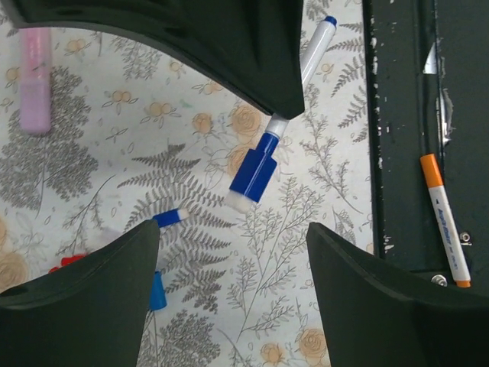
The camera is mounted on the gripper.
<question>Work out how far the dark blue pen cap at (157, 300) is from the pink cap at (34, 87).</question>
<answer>The distance is about 8.5 inches.</answer>
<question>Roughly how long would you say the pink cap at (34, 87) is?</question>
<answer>About 2.0 inches, I think.</answer>
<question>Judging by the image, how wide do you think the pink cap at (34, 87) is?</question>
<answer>Roughly 1.0 inches.</answer>
